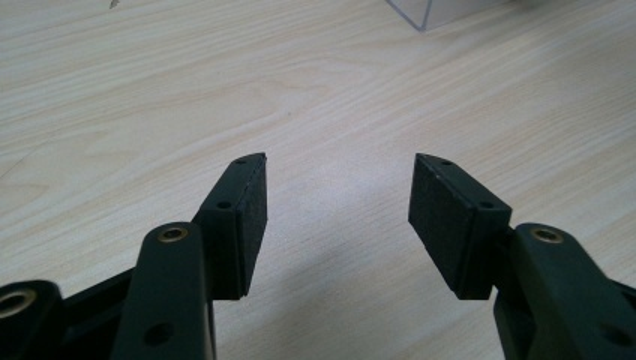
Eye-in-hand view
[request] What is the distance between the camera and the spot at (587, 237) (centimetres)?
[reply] Approx. 13.5 centimetres.
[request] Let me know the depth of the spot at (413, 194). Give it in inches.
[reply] Approx. 4.4 inches.
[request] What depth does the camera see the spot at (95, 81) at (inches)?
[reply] Approx. 7.4 inches.
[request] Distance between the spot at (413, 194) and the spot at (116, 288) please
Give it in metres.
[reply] Approx. 0.089 metres.
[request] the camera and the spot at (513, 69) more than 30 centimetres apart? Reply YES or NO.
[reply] NO.
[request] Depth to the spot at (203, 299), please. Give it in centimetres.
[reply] Approx. 5.4 centimetres.
